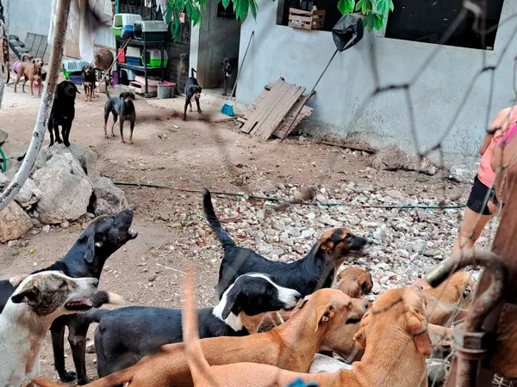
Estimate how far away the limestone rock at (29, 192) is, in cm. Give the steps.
Edges: (36, 184), (21, 206)
True span: about 27.9 cm
Apparent span = sqrt((36 - 21)^2 + (206 - 184)^2) = 27 px
Focal length: about 570 px
Distance from the camera = focal length * true span / apparent span = 570 * 27.9 / 27 = 589.0 cm
